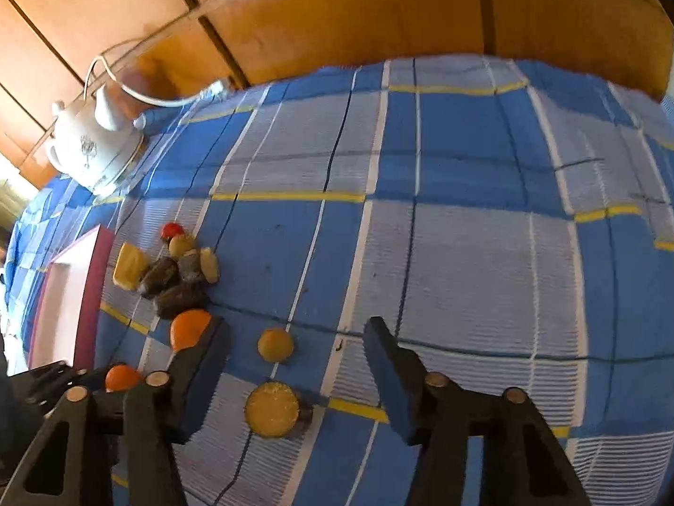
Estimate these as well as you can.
### Between the small red tomato located at column 169, row 231 and the small yellow ball-shaped fruit located at column 277, row 344, which is further from where the shot was taken?
the small red tomato

### Does the small yellow ball-shaped fruit located at column 277, row 344 measure less than 10 millimetres from side to side?
no

### Distance of the blue checked cloth from the lens? Give it in millimeters.
178 millimetres

